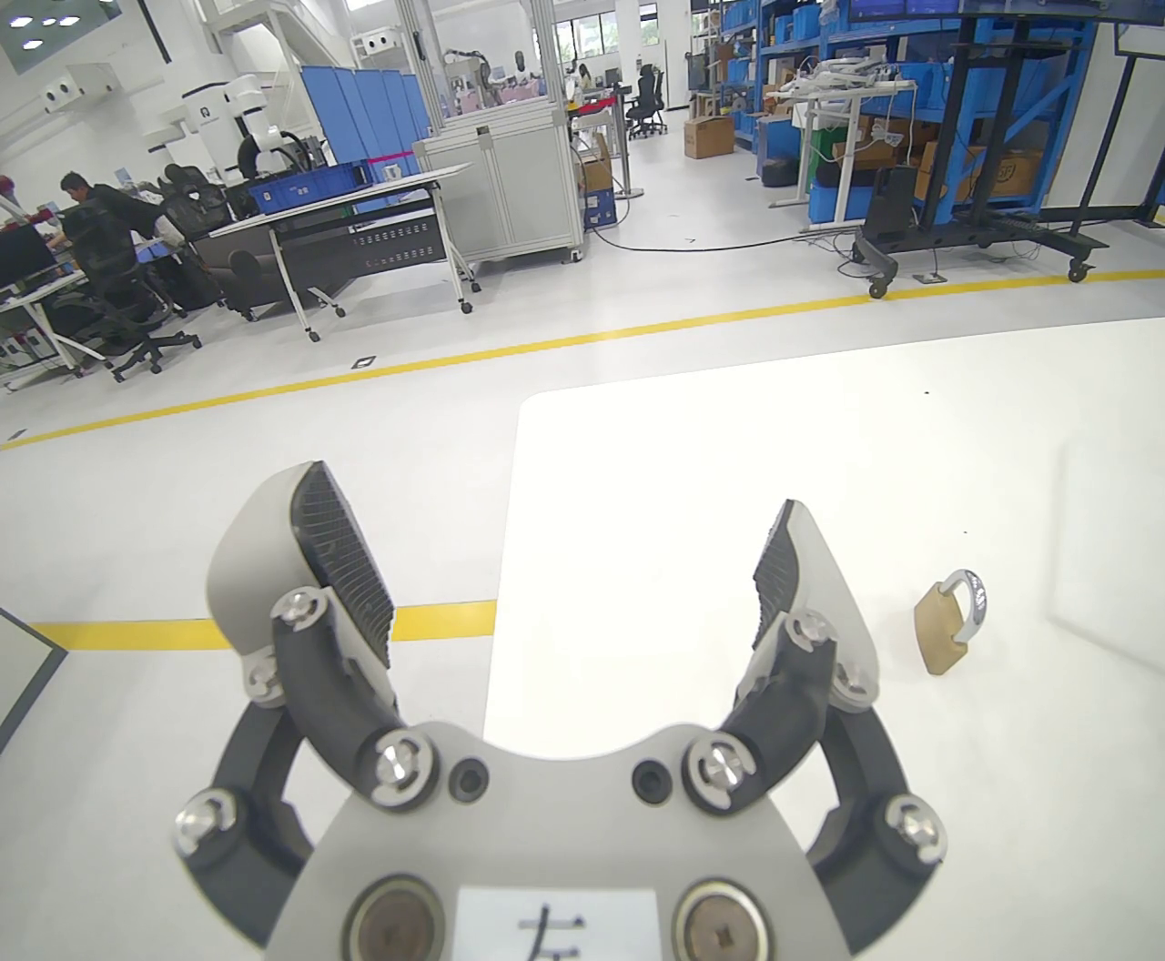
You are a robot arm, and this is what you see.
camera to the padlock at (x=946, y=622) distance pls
The padlock at (x=946, y=622) sits about 23.5 cm away.
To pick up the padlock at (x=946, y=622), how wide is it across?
I'd estimate 3.5 cm.
